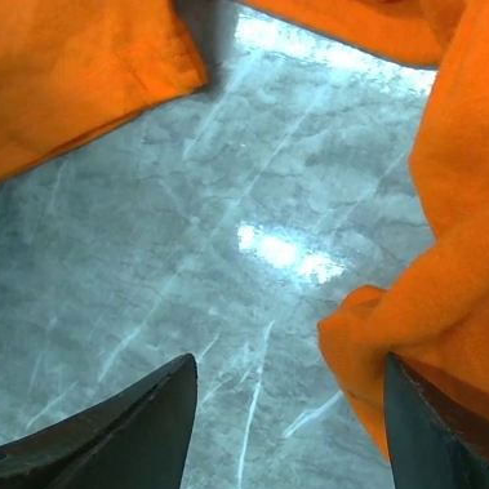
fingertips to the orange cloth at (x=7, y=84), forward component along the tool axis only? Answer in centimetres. 12.8 cm
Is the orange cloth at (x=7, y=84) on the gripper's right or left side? left
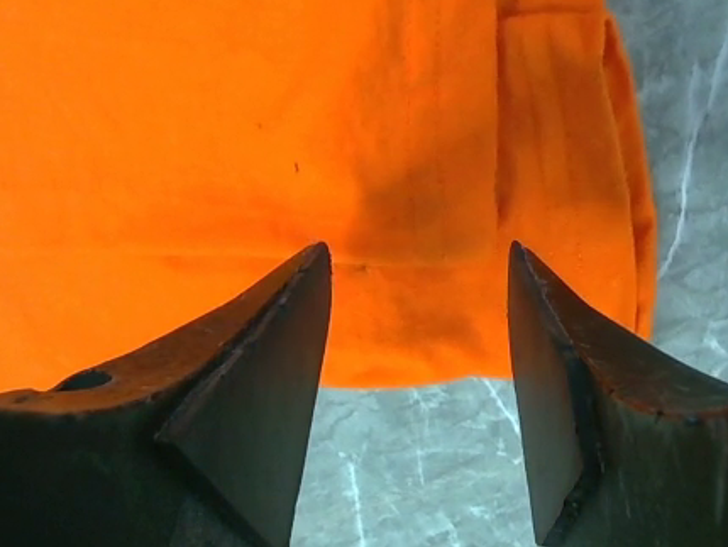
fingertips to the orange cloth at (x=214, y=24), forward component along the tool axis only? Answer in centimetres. 5.0 cm
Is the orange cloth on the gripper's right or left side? left
